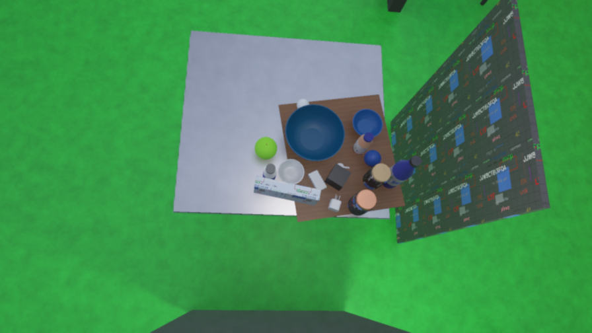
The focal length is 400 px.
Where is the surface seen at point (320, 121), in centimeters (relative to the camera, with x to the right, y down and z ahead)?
(8.2, -15.5, 137.7)

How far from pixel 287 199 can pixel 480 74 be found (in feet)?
2.560

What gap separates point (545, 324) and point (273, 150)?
1765mm

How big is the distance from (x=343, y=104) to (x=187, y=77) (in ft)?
1.801

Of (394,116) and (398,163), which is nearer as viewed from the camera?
(398,163)

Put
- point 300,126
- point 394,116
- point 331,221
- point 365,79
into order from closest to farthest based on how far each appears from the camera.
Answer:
point 300,126 → point 365,79 → point 331,221 → point 394,116

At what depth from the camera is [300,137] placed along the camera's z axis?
136.6 cm

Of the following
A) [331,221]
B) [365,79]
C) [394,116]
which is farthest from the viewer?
[394,116]

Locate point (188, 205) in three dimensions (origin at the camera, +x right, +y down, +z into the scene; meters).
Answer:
(-0.338, 0.124, 1.268)

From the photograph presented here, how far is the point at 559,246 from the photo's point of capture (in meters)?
2.173

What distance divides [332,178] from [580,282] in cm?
172.7

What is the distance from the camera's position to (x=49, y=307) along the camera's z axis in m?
1.812

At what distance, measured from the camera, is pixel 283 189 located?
4.008 feet

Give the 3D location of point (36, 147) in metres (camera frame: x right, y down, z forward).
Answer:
(-1.286, -0.093, 1.996)

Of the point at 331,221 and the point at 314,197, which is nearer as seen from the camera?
the point at 314,197

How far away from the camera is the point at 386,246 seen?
81.25 inches

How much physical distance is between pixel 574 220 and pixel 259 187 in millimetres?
1945

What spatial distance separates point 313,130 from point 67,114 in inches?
55.63

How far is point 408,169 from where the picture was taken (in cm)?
118.3

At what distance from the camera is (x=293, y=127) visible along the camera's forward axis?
4.439 feet

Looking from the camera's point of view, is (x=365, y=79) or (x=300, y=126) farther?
(x=365, y=79)

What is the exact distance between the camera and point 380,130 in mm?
1375

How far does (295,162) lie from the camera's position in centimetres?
132.5
